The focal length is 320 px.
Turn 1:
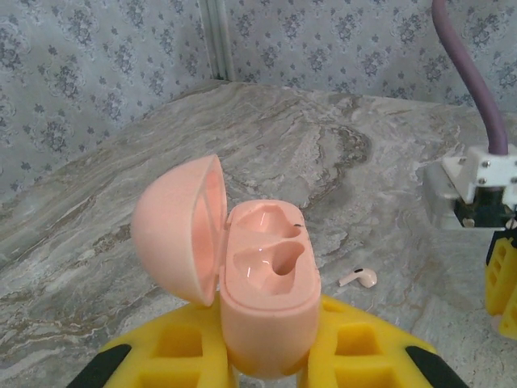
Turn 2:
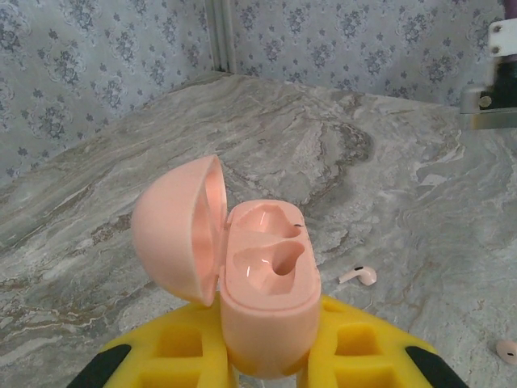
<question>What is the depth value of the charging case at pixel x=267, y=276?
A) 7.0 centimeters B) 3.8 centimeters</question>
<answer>A</answer>
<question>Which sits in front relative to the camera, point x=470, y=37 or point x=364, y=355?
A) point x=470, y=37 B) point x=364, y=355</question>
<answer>B</answer>
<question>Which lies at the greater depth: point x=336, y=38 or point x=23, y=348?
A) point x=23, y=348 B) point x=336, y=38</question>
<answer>B</answer>
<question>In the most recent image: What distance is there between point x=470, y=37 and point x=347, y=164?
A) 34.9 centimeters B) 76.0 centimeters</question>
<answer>A</answer>
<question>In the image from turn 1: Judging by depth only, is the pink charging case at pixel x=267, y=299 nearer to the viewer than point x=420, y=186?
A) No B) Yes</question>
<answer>B</answer>
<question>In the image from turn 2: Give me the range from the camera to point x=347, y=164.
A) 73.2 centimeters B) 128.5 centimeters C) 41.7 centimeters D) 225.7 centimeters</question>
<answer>C</answer>
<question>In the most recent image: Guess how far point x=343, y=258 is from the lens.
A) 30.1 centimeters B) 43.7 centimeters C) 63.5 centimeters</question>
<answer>A</answer>
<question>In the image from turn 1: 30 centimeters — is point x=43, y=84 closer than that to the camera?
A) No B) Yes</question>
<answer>A</answer>
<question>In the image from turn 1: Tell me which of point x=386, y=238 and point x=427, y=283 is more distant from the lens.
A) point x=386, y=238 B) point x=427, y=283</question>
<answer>A</answer>
